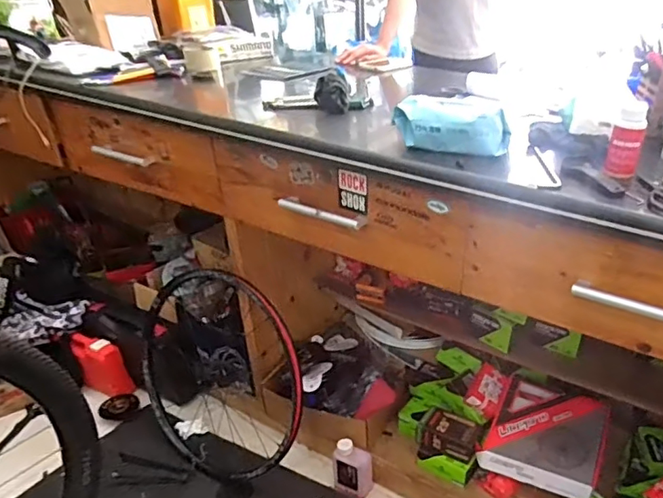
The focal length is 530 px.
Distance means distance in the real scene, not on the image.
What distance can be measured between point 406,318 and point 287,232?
0.445 m

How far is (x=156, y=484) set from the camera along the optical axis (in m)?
1.360

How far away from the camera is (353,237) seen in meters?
1.005

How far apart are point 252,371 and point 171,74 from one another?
764 mm

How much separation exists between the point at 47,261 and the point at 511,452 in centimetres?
154.8

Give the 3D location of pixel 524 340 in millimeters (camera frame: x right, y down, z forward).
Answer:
(448, 209, 1151)

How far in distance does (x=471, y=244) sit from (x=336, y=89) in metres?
0.446

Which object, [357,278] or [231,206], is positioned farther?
[357,278]

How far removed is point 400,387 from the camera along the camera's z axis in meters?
1.356

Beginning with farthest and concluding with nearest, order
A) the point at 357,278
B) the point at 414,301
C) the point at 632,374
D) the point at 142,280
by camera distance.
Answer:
the point at 142,280 > the point at 357,278 > the point at 414,301 > the point at 632,374

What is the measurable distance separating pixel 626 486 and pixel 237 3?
1.784 m

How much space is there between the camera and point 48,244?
1.939 metres

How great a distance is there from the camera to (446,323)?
4.132 ft

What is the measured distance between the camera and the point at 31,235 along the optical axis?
201.1 centimetres

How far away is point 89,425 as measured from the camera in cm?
99.3

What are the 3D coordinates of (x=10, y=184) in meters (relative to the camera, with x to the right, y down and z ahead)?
(-1.026, -0.188, 2.004)

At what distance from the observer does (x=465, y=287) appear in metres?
0.876

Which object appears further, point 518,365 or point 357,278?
point 357,278

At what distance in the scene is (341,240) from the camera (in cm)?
103.1

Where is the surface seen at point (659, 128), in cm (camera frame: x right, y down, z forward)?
(58.5, -21.7, 89.2)

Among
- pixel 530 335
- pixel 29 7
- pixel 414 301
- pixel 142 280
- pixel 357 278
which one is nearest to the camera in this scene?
pixel 530 335

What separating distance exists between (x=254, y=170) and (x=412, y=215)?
0.363m

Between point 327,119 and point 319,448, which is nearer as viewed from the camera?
point 327,119
